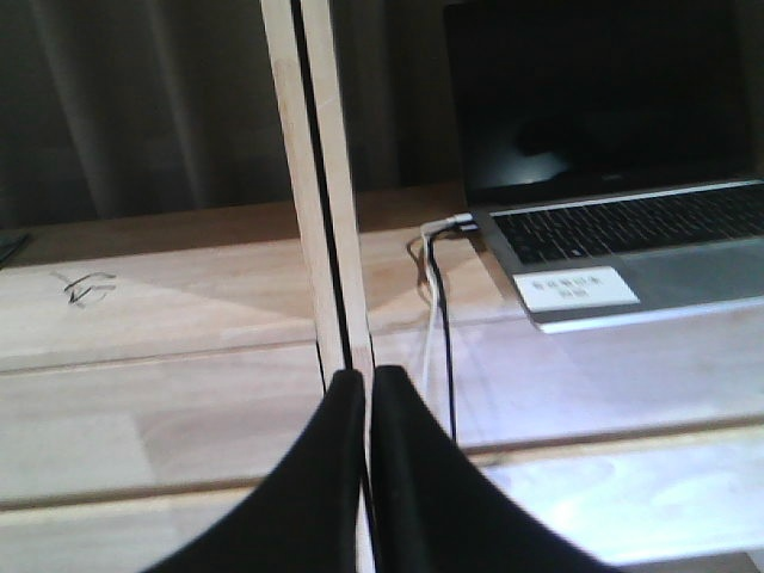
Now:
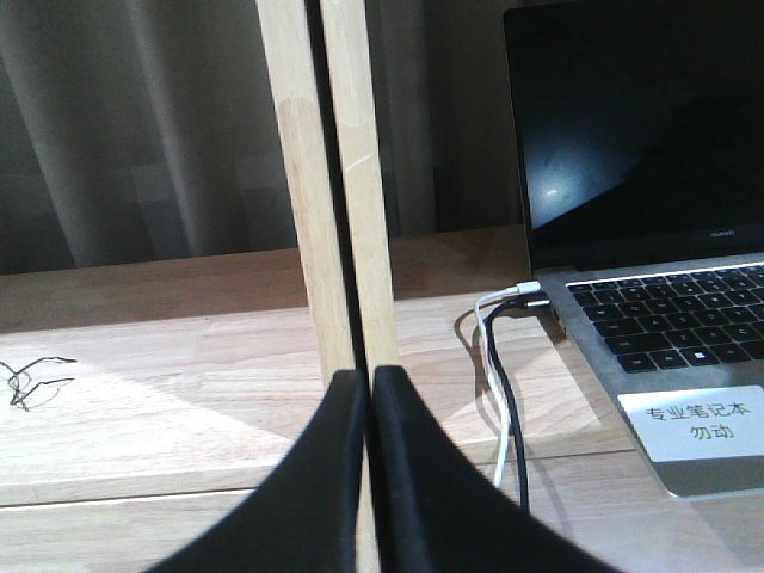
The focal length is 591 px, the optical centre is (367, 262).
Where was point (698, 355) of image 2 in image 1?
[575, 252]
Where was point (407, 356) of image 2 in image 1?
[370, 265]
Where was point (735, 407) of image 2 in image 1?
[592, 279]
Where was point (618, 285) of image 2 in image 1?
[529, 214]
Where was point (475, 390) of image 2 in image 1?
[417, 283]
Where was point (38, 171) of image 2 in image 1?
[67, 140]
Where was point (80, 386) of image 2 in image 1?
[121, 291]
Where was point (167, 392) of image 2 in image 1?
[189, 292]
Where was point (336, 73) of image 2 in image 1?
[310, 43]
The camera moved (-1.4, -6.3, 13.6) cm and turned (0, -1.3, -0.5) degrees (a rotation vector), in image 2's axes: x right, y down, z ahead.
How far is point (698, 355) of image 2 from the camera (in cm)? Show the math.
Match in image 1: (575, 252)
Lens distortion: small
With the camera's turn undone = (575, 252) rotated by (0, 1.3, 0.5) degrees = (590, 254)
Parallax in x = 590 - 698 = -108 px
Pixels from centre = 590 - 367 = 223 px
Depth = (focal length * move right - pixels from centre * move ahead) / parallax = (591 * (-1.4) - 223 * 13.6) / (-108) = (-827.4 - 3032.8) / (-108) = -3860.2 / (-108) = 35.7 cm
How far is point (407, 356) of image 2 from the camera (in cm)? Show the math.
Match in image 1: (370, 265)
Lens distortion: small
With the camera's turn undone = (370, 265) rotated by (0, 1.3, 0.5) degrees = (383, 265)
Parallax in y = 265 - 356 = -91 px
Pixels from centre = 265 - 262 = 3 px
Depth = (focal length * move down - pixels from centre * move ahead) / parallax = (591 * (-6.3) - 3 * 13.6) / (-91) = (-3723.3 - 40.8) / (-91) = -3764.1 / (-91) = 41.4 cm
